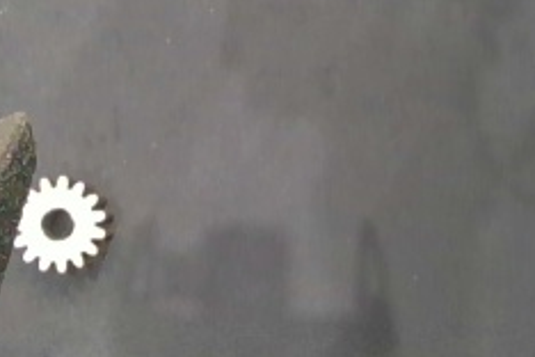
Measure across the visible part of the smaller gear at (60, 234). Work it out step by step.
Physical size ~ 3.9 cm
Endpoints: (48, 268), (79, 184)
Size in the image = sqrt((79 - 48)**2 + (268 - 184)**2) = 90 px
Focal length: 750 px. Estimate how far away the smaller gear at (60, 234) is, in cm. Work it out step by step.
Distance from the camera = focal length * physical size / size in the image = 750 * 3.9 / 90 = 32.5 cm
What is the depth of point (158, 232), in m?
0.35
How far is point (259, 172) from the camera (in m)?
0.35
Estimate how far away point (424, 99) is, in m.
0.36
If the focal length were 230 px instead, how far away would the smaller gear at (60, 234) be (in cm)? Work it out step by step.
Distance from the camera = focal length * physical size / size in the image = 230 * 3.9 / 90 = 10.0 cm
